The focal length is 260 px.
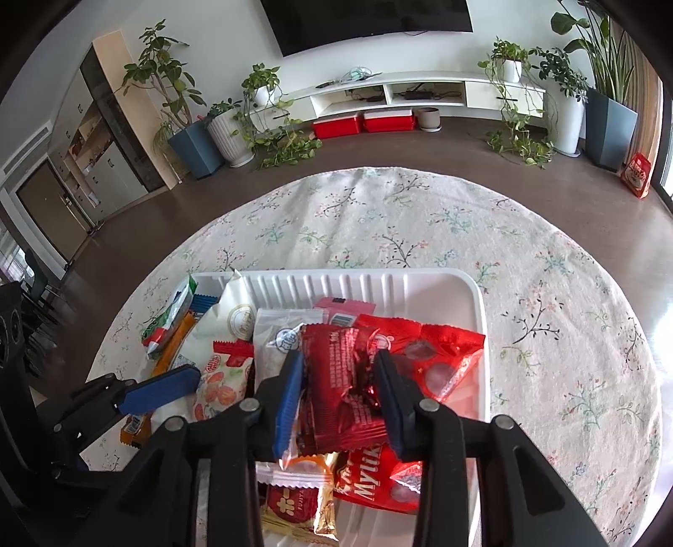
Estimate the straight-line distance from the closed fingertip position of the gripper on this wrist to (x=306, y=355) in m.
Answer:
0.018

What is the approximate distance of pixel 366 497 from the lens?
101mm

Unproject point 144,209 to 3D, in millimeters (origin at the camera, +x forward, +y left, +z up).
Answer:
(2328, 2299, 991)

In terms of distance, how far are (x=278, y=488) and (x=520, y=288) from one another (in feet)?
0.714

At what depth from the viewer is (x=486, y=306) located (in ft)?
0.568

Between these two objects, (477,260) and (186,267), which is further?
(186,267)

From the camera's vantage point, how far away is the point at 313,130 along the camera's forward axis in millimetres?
1693

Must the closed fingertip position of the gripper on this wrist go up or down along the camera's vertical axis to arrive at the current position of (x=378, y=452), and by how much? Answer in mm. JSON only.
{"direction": "down", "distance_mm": 37}

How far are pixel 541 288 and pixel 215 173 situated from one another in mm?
2518

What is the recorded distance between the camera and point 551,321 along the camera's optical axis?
0.148 m

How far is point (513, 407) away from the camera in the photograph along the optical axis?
125mm

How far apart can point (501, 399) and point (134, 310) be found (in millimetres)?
444

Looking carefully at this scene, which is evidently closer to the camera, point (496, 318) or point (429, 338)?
point (429, 338)

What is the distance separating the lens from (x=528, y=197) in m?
0.884

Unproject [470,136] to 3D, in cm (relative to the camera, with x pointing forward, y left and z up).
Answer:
(130.0, -87.0, 102.2)

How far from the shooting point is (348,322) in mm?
157

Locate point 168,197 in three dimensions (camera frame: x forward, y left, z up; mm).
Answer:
(2170, 1784, 998)

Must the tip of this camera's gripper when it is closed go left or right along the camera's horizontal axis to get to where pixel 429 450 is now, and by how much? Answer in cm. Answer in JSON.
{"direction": "right", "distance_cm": 2.6}

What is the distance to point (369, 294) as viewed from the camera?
0.620 feet

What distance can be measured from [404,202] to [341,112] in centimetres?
167.2

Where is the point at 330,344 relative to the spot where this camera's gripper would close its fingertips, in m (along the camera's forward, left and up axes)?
(-0.007, 0.004, 0.011)

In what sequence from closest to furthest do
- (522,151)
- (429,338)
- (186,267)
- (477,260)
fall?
1. (429,338)
2. (477,260)
3. (186,267)
4. (522,151)

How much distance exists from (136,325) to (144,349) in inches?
2.29

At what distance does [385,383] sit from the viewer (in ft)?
0.318

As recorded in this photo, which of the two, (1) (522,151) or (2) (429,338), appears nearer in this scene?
(2) (429,338)

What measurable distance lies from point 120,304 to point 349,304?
6.340ft

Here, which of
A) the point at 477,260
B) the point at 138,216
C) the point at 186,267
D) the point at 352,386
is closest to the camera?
the point at 352,386
